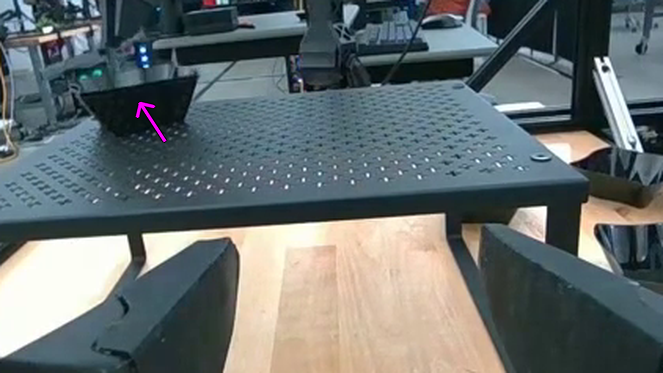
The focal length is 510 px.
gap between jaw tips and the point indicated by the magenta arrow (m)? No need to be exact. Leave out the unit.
0.30

